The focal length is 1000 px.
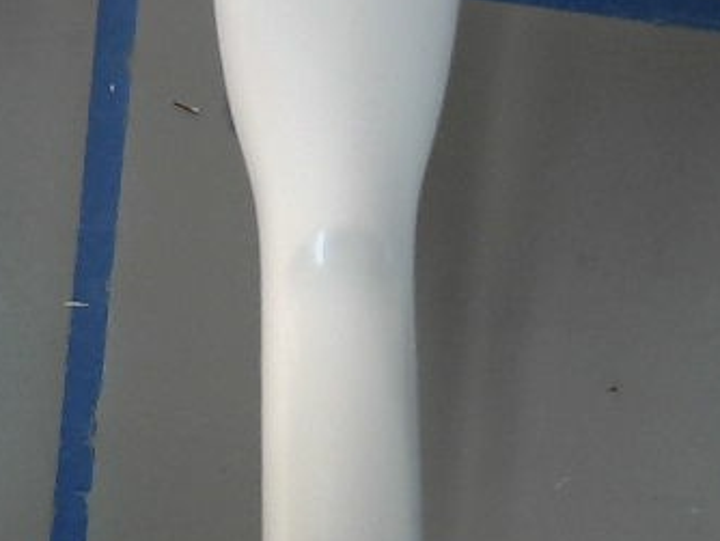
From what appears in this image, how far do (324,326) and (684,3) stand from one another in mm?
184

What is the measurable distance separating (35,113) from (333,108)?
0.123 metres

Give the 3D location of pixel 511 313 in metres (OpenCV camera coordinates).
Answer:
(0.043, 0.012, 0.289)

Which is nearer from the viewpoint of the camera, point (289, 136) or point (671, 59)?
point (289, 136)

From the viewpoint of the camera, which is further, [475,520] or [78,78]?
[475,520]

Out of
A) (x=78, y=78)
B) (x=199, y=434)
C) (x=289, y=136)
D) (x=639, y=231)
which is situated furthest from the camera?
(x=639, y=231)

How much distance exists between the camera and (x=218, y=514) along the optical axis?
0.277 meters

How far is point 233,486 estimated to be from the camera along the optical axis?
0.910 feet

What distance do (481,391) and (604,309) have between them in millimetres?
43

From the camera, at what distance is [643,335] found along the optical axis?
30.0 cm

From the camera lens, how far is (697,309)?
30.3 cm

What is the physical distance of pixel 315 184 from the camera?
15.7cm

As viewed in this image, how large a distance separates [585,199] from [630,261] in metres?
0.023

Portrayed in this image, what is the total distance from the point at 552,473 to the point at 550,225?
2.89 inches

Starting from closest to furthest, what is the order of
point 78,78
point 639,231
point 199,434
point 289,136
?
point 289,136, point 78,78, point 199,434, point 639,231

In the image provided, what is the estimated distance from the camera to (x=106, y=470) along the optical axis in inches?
10.55

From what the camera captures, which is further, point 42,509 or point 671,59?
point 671,59

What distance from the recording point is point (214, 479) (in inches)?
10.85

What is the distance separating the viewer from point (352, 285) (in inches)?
6.09

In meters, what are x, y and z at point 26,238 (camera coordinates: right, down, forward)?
(-0.087, -0.009, 0.254)

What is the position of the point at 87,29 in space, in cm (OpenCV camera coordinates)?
(-6.9, -6.1, 25.1)

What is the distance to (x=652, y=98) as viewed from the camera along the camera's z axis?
0.290 meters

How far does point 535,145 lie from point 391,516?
15.7 cm
